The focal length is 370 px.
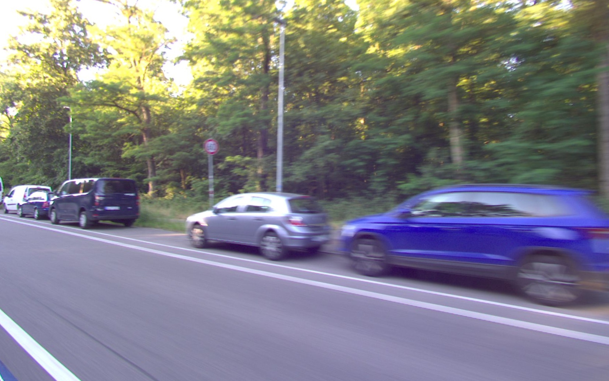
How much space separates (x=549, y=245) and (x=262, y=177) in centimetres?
1796

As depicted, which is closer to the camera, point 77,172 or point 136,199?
point 136,199

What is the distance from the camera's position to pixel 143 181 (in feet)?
96.1

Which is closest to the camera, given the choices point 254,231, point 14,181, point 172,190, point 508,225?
point 508,225

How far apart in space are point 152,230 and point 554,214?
43.8 ft

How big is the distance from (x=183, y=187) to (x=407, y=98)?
17531 mm

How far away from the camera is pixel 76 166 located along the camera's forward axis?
32.5m

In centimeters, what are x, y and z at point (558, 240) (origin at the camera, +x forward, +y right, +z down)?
(500, 327, 62)

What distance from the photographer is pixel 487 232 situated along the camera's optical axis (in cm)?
547

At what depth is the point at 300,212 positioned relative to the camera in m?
7.94

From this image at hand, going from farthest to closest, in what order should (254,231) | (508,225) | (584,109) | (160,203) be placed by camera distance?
(160,203), (584,109), (254,231), (508,225)

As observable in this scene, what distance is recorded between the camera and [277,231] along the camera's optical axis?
7946mm

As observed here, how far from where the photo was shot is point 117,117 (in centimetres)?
2853

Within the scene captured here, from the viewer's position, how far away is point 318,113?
1565cm

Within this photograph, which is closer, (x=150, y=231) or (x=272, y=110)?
(x=150, y=231)

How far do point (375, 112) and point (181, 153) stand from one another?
50.7ft

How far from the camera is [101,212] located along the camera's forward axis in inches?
536

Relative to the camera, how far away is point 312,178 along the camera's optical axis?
19.2 m

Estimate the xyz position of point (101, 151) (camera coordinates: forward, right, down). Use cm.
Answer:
(3270, -1860, -341)

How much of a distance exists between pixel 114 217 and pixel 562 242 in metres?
13.9

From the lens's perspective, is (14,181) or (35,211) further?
(14,181)

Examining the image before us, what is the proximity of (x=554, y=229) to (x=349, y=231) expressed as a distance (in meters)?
3.03

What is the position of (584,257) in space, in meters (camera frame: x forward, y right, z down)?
(5.10, 3.67, 0.86)
